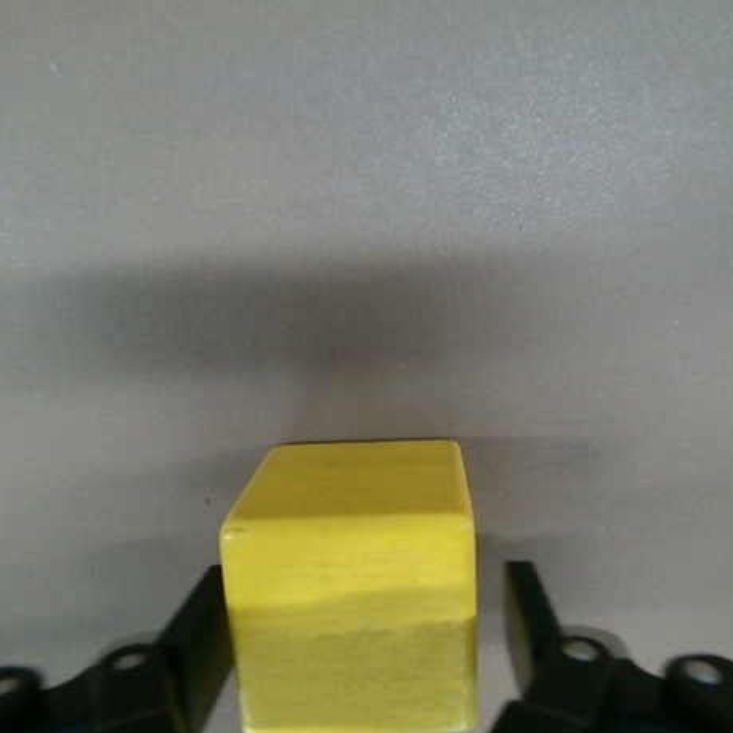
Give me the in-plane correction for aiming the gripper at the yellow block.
The offset is 0.002 meters to the left and 0.031 meters up.
